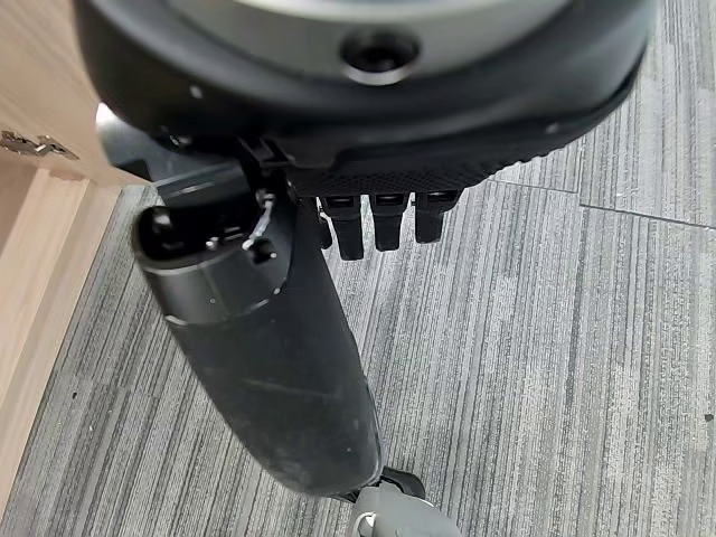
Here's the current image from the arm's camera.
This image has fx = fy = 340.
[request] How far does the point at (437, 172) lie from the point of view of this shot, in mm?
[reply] 68
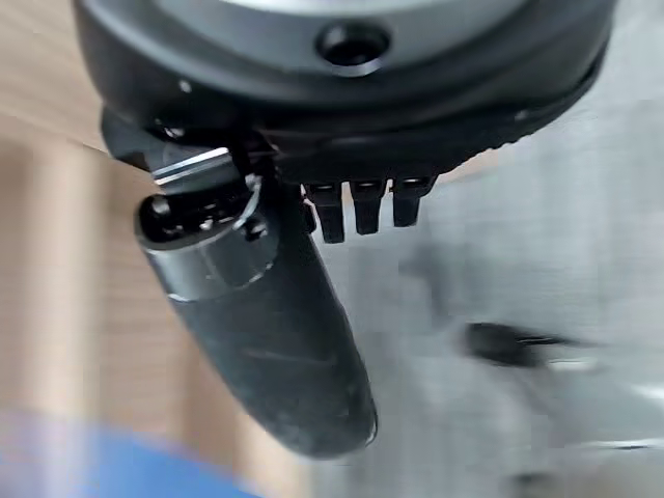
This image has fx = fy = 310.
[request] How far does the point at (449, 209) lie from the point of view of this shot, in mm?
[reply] 591
